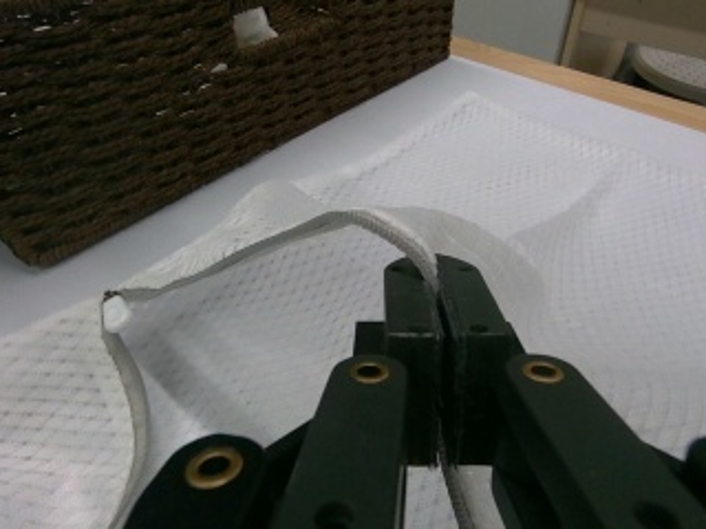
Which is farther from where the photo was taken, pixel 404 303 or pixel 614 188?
pixel 614 188

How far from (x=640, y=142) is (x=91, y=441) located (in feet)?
1.194

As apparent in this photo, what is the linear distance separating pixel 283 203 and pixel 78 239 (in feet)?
0.357

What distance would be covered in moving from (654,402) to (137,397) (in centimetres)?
20.8

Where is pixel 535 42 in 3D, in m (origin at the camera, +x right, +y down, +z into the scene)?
(0.521, -0.634, 1.330)

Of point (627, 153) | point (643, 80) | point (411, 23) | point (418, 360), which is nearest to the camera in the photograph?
point (418, 360)

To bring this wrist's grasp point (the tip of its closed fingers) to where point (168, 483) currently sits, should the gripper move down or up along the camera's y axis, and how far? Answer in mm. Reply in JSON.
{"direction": "down", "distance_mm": 18}

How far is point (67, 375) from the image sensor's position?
0.199 meters

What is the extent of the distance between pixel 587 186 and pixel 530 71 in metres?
0.187

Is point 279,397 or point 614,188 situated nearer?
point 279,397

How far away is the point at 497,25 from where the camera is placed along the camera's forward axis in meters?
1.378

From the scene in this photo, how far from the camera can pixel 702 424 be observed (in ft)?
0.577

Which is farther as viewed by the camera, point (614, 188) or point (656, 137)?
point (656, 137)

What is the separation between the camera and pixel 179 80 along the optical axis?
0.861ft

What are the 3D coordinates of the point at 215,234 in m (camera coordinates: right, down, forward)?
(-0.074, -0.016, 0.265)

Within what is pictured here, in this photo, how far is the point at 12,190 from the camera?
232 mm

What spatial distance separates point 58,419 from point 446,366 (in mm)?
180

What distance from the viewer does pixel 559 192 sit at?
11.19 inches

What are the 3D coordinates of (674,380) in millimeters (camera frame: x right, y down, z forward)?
(134, 48, 190)

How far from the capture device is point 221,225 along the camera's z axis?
10.74 inches

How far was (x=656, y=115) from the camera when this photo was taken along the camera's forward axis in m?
0.367

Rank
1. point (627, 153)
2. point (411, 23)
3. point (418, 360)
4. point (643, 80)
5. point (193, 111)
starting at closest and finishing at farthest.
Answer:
1. point (418, 360)
2. point (193, 111)
3. point (627, 153)
4. point (411, 23)
5. point (643, 80)

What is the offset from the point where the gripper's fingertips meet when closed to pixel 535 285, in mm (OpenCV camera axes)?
(74, 4, 120)

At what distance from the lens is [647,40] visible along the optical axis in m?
1.158

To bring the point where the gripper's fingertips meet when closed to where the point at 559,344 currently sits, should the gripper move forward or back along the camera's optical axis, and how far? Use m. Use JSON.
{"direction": "forward", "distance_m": 0.095}

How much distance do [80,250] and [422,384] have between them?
25.0cm

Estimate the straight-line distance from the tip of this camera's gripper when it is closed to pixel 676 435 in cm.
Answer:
13.7
